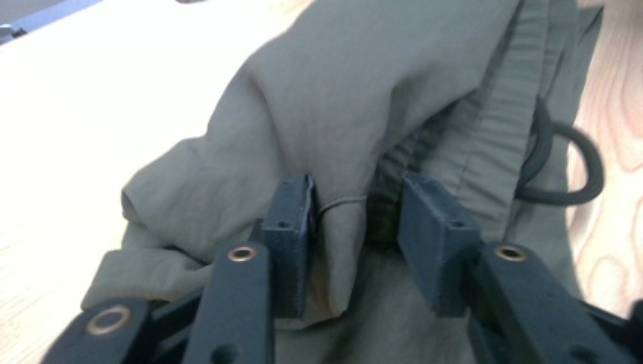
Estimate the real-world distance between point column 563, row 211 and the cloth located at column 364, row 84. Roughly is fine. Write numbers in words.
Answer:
ten centimetres
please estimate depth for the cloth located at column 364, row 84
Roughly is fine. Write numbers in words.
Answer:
eleven centimetres
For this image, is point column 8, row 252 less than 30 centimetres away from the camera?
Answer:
yes
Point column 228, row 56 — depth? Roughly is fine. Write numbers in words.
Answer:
twenty-six centimetres
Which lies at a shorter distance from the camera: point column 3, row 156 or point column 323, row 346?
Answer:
point column 323, row 346
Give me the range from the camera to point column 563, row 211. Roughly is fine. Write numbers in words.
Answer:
thirteen centimetres
